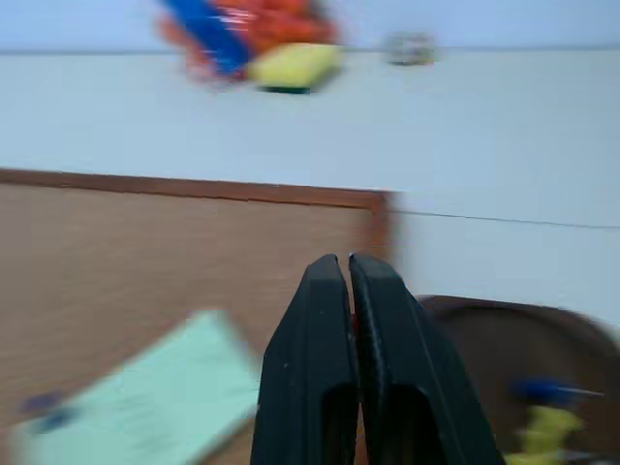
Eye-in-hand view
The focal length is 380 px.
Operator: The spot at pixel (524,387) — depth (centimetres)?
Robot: about 13.6 centimetres
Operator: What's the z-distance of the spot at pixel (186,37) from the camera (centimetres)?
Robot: about 45.1 centimetres
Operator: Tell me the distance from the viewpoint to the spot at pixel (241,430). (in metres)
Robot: about 0.128 metres
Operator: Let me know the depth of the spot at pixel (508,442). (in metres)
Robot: about 0.122 metres
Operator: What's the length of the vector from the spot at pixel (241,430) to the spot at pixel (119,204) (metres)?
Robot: about 0.175 metres
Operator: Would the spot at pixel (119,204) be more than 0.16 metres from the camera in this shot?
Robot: yes
